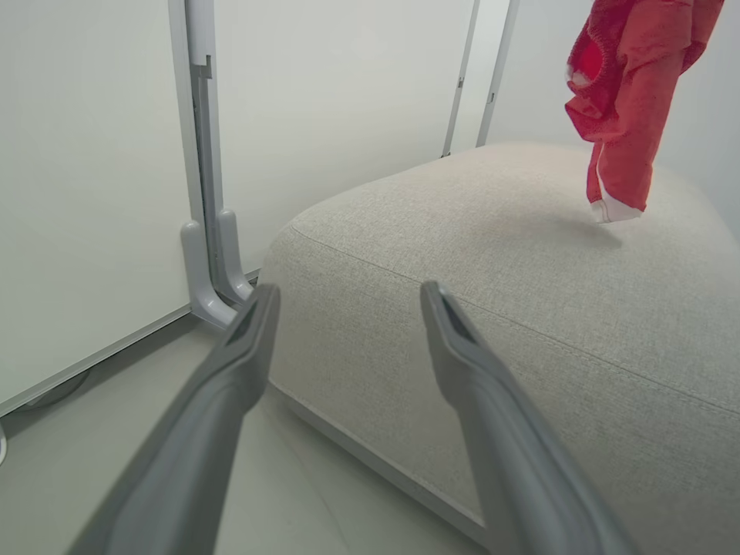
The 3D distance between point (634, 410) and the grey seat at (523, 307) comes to 10.7 cm.
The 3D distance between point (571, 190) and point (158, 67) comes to 61.9 cm.
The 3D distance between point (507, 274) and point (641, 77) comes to 20.7 cm.
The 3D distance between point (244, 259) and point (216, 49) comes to 39.7 cm.
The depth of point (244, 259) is 80.0 cm.
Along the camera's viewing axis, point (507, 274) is 35.3 cm out.
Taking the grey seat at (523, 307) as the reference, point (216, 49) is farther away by 24.1 cm.
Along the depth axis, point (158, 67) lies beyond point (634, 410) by 22.8 cm.
